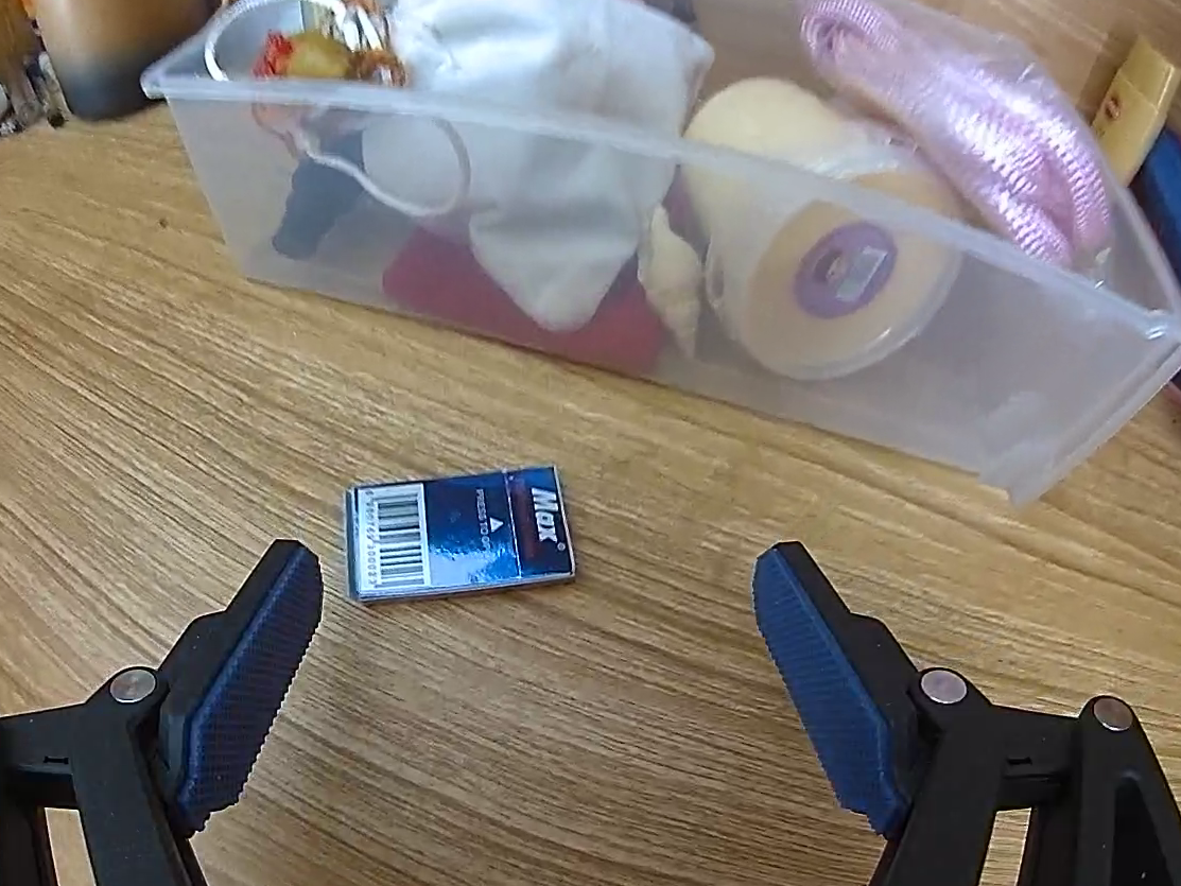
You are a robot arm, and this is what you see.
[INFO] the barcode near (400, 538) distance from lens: 136 mm
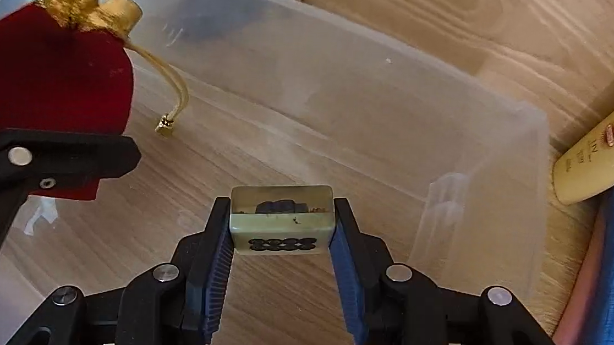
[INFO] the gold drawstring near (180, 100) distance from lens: 181 mm
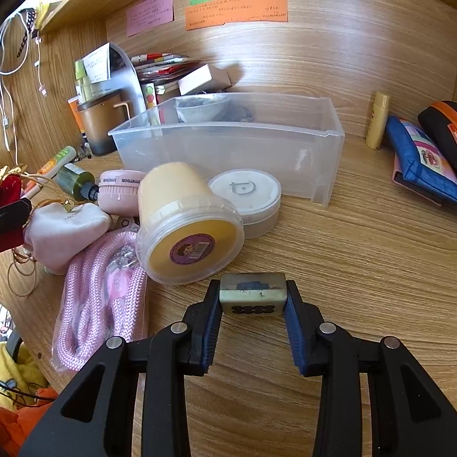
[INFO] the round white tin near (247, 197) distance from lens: 173 mm
